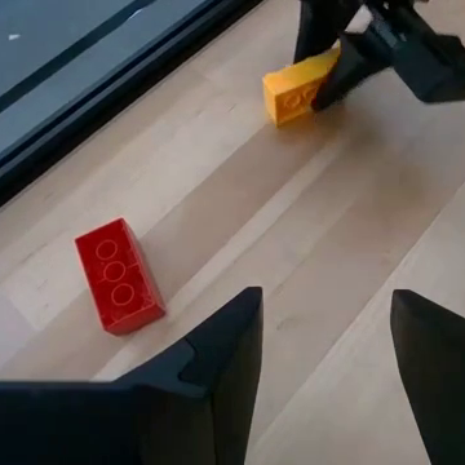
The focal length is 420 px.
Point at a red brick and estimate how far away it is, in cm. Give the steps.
Location: (120, 274)
Edges: (96, 228), (138, 328)
Size in pixels = √((138 - 96)² + (328 - 228)²) = 108 px
Physical size ≈ 6.7 cm
Distance from the camera = focal length × physical size / size in pixels = 420 × 6.7 / 108 = 26.1 cm
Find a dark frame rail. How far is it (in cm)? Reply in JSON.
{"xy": [48, 160], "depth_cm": 30.7}
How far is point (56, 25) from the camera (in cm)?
172.8
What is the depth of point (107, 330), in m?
0.24
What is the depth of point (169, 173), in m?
0.30
